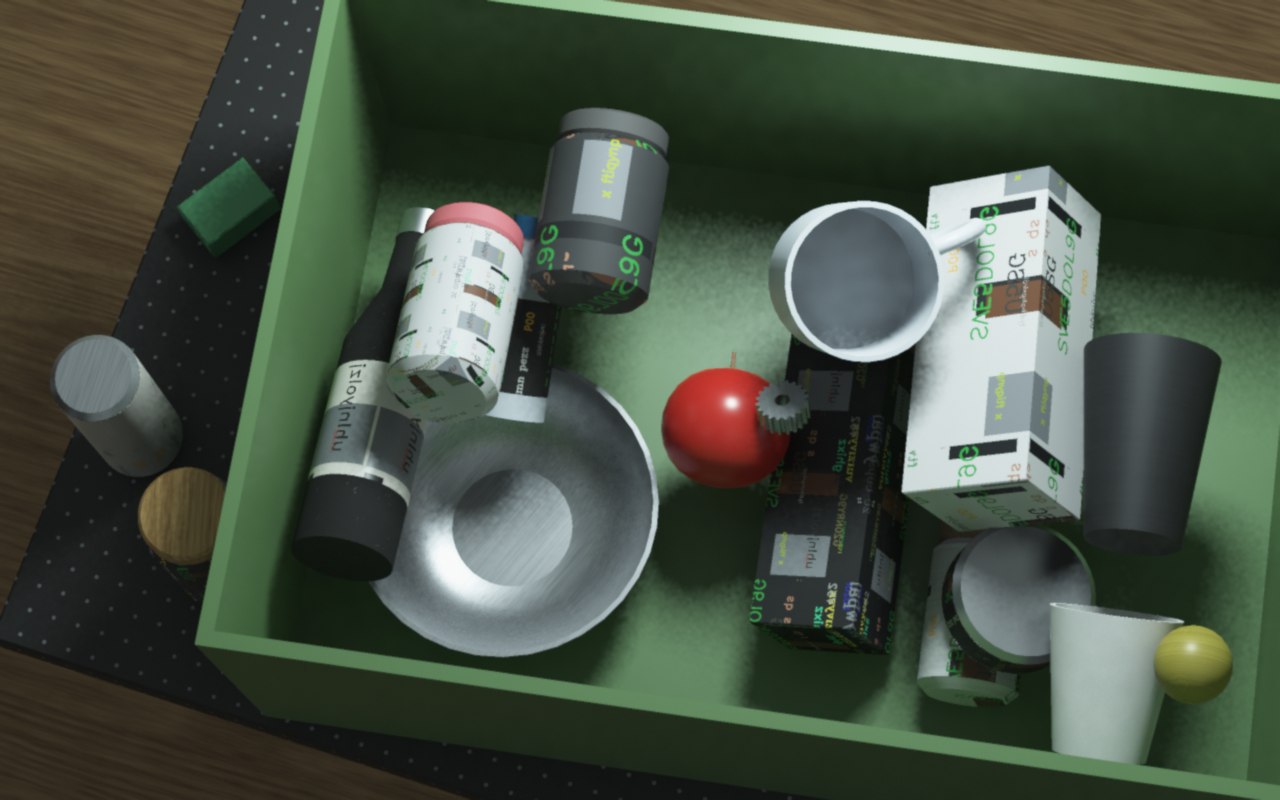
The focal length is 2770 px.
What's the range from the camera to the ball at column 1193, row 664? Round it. 1.5m
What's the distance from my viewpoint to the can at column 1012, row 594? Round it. 1.6m
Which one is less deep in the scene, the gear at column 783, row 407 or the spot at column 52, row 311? the gear at column 783, row 407
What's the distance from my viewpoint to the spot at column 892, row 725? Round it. 1.7m
